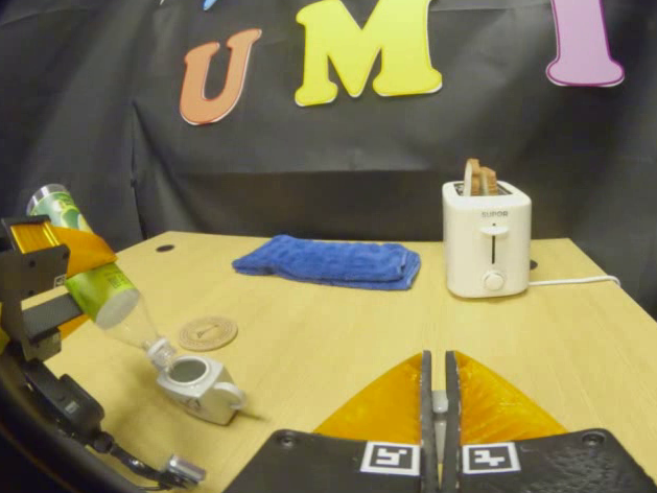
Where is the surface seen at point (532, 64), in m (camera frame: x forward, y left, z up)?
(0.462, -0.344, 0.382)

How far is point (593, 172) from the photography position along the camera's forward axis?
49.2cm

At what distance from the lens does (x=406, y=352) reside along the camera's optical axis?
372 millimetres

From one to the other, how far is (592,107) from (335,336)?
616 millimetres

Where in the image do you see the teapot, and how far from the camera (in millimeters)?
(198, 386), 254 millimeters

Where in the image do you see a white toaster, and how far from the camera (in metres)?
(487, 239), 0.424 metres

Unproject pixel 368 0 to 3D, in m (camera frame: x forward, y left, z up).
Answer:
(0.592, -0.038, 0.622)

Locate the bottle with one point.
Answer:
(99, 286)

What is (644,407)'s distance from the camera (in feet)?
0.57

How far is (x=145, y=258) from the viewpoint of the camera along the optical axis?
0.85m

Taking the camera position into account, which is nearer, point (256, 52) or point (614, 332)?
point (614, 332)

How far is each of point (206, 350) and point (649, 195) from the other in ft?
2.65

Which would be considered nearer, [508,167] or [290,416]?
[290,416]

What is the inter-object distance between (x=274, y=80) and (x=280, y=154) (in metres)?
0.22

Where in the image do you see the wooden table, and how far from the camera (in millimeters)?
(606, 365), 252 millimeters

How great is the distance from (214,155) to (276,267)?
1.578ft

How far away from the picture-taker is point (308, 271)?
625 millimetres

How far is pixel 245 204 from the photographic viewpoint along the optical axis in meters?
0.92

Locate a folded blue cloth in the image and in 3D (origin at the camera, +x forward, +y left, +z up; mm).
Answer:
(329,260), at (658, -2, -29)

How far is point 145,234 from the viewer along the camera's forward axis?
4.004ft

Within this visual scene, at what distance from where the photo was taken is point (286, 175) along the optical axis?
818 millimetres

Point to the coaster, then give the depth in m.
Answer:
[207, 334], 0.453 m

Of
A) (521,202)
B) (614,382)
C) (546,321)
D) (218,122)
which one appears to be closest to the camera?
(614,382)
